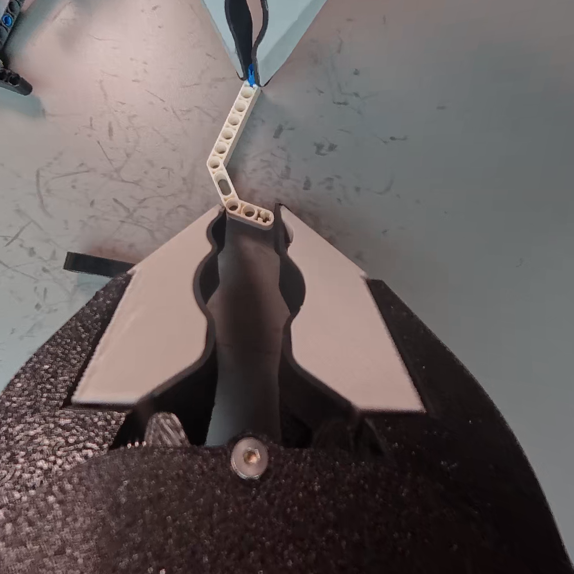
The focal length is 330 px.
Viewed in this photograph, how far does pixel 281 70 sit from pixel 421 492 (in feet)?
0.586

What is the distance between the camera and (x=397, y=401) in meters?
0.071

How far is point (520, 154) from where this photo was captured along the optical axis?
163 millimetres

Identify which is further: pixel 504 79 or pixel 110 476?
pixel 504 79

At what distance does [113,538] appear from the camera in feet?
0.150

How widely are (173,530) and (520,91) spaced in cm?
21.9

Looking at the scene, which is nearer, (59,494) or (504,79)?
(59,494)

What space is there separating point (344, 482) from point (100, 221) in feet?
0.485

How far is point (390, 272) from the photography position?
0.505ft

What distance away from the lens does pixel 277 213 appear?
5.12 inches

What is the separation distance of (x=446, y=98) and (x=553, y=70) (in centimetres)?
5.5

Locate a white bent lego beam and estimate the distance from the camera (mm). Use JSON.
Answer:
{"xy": [229, 146], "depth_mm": 147}

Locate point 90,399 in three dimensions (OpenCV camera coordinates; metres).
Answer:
(-0.038, 0.021, 0.063)

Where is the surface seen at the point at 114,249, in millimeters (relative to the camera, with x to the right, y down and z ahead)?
(-82, -19, 146)

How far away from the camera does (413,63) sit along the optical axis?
0.164 m

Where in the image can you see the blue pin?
[250,73]

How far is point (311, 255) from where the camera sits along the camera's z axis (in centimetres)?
10.6

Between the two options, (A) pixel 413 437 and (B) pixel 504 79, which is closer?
(A) pixel 413 437

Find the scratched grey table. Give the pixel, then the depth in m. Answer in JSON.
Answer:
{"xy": [25, 192], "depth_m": 0.144}

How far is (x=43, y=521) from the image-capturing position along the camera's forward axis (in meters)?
0.046
